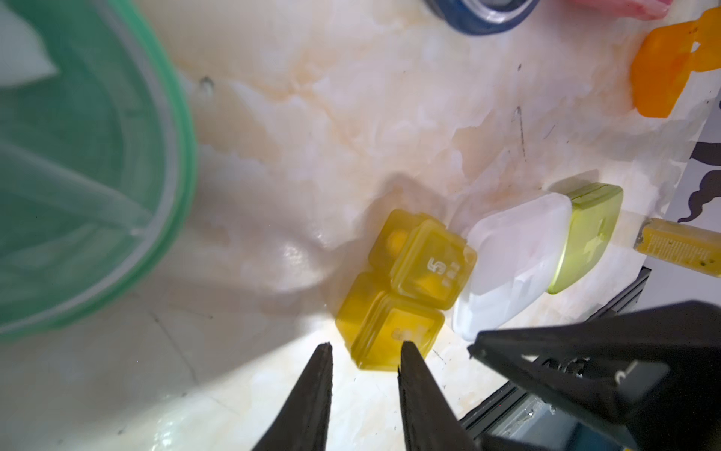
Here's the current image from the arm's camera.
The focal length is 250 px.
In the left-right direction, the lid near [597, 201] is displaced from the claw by 17.4 cm to the right.
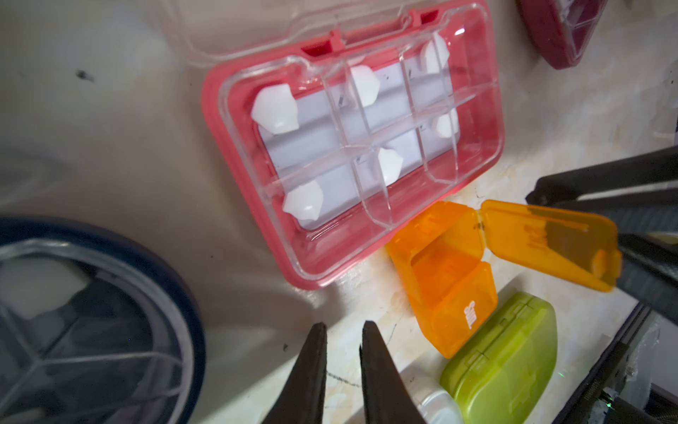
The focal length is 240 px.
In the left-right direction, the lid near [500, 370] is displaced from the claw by 9.5 cm to the right.
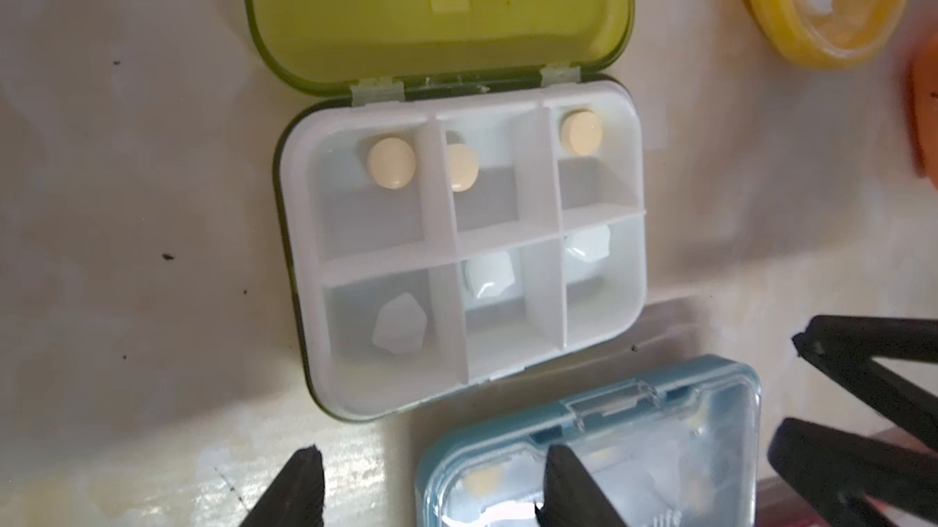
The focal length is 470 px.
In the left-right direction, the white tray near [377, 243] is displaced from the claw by 1.1 cm to the left.
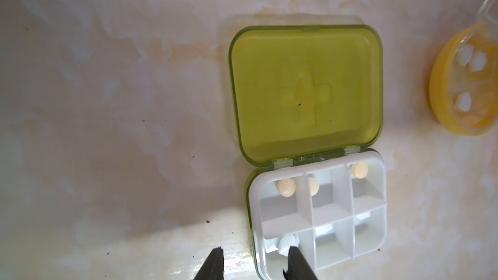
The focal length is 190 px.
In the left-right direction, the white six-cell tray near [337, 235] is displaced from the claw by 6.0 cm to the right.
